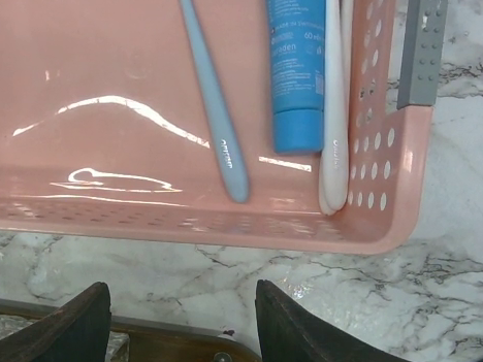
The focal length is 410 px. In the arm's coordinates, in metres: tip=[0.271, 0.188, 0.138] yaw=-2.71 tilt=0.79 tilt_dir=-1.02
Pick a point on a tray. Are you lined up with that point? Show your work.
Tray: pixel (169, 349)
Where the gripper would land if it went straight down: (213, 251)
Offset right in the picture: about -0.026 m
Offset up in the picture: about -0.059 m
Picture right, in the arm's axes = (cos(yaw), sin(yaw)) = (cos(-2.71), sin(-2.71)) = (-0.908, -0.418)
Picture up, in the arm's axes = (-sin(yaw), cos(yaw)) = (0.418, -0.908)
Move = offset right * picture right + offset up * picture up = -0.026 * (-0.908, -0.418) + (-0.059) * (0.418, -0.908) = (-0.001, 0.064) m
New position = tip + move = (0.271, 0.188) + (-0.001, 0.064) = (0.270, 0.252) m
Length of the move = sqrt((-0.001)^2 + 0.064^2) = 0.064 m
Lined up (within 0.02 m)? 0.064 >= 0.02, so no
